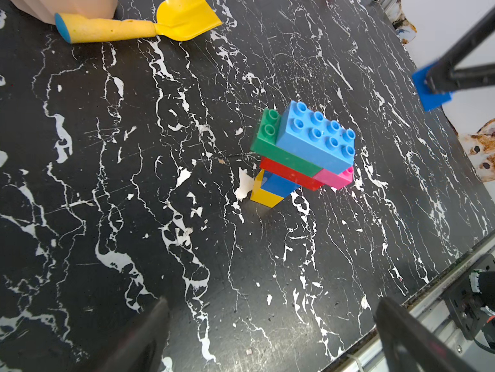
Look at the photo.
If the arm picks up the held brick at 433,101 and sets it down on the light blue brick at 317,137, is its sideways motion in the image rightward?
no
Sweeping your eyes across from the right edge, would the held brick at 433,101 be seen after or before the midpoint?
before
